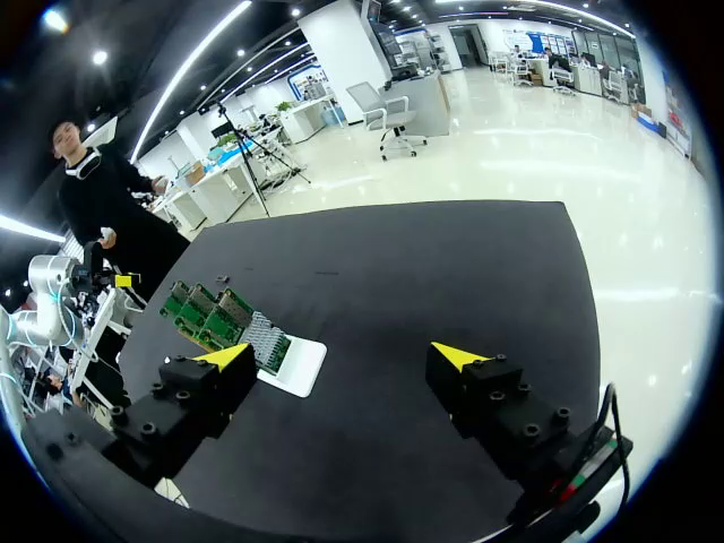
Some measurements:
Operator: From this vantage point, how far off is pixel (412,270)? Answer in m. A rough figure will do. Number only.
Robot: 0.34
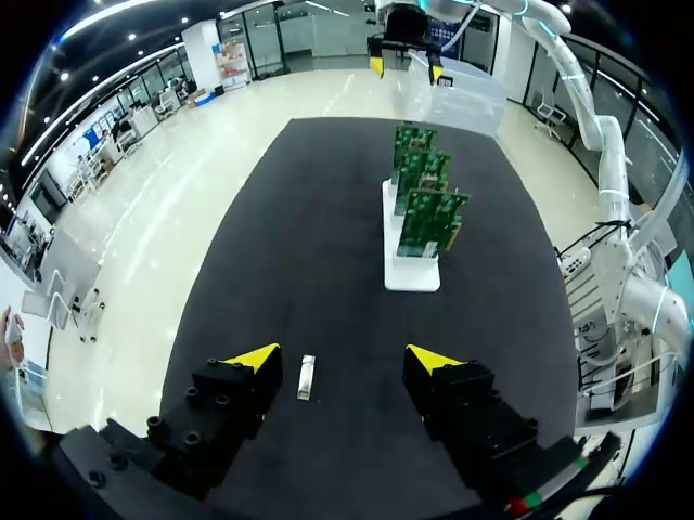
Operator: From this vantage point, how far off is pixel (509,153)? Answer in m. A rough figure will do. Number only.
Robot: 2.01
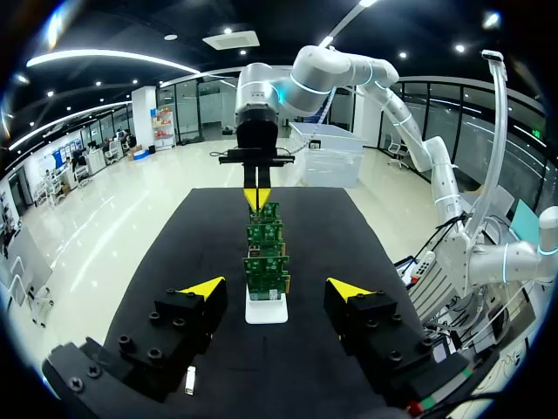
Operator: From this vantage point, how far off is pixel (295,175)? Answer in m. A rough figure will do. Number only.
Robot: 2.92
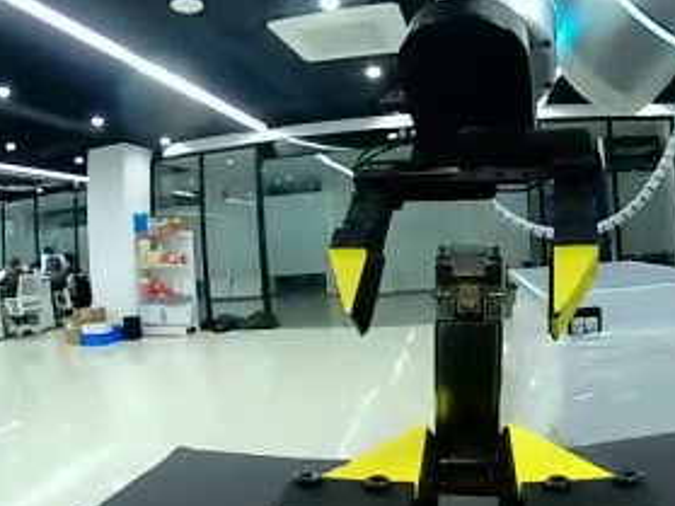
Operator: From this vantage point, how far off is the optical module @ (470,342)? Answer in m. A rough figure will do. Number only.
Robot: 0.11
